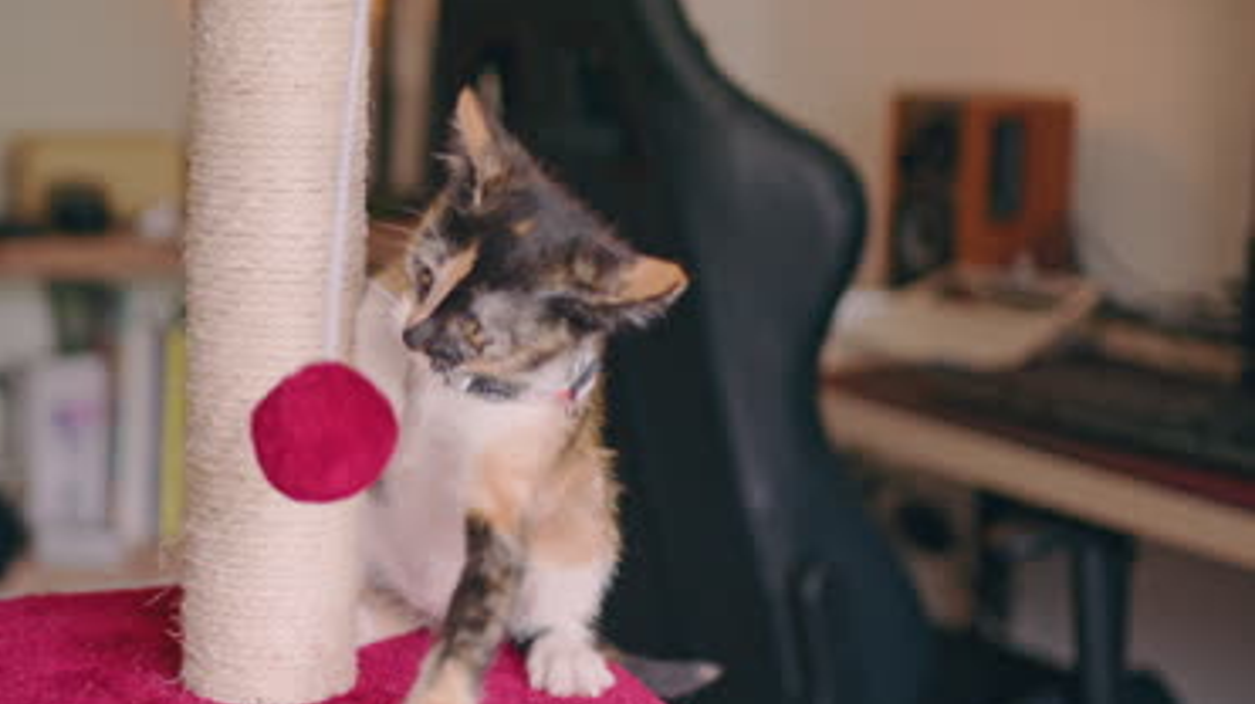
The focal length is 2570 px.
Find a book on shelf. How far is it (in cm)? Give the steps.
Position in the image: (69, 458)
Opposite edges: (65, 357), (72, 563)
Size in the image = √((72 − 65)² + (563 − 357)²) = 206 px
True size ≈ 22.5 cm
Depth = focal length × true size ÷ size in the image = 2570 × 22.5 ÷ 206 = 280.7 cm
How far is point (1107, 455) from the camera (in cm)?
231.6
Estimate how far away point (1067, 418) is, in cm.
238.2
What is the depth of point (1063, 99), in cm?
276.4
